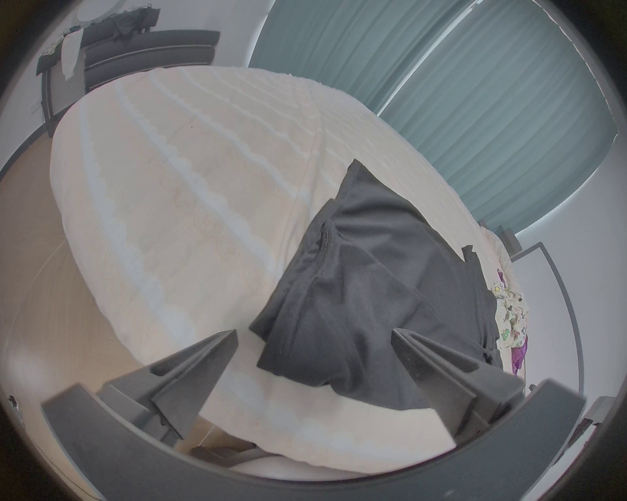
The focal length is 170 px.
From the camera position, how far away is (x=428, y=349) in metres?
0.06

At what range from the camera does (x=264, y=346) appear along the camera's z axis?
0.322 ft

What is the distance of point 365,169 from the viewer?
260 mm

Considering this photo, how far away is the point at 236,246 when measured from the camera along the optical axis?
121 mm

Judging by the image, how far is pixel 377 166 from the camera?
13.32 inches

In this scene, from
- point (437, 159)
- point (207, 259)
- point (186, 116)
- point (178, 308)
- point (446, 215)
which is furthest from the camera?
point (437, 159)

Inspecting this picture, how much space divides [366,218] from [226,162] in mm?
175

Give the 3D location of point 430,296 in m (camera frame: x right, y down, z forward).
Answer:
(0.164, 0.063, 0.203)

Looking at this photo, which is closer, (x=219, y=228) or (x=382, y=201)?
(x=219, y=228)

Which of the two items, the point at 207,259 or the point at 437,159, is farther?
the point at 437,159

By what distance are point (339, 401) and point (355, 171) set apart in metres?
0.29

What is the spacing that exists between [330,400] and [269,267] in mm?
108

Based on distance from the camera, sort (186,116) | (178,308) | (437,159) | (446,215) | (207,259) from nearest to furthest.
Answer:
(178,308) < (207,259) < (186,116) < (446,215) < (437,159)

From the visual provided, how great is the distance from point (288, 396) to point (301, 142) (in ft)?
1.00

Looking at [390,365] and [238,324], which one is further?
[390,365]

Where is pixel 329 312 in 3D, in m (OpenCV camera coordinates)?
(0.013, 0.048, 0.125)

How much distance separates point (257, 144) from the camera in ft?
0.63

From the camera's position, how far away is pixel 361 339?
0.12 metres

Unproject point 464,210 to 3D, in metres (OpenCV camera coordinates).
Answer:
(0.937, -0.248, 0.816)

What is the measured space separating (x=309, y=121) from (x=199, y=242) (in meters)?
0.33

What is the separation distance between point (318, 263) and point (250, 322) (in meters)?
0.07

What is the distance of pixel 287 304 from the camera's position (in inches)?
4.46

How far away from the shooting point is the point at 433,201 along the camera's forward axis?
0.46 m
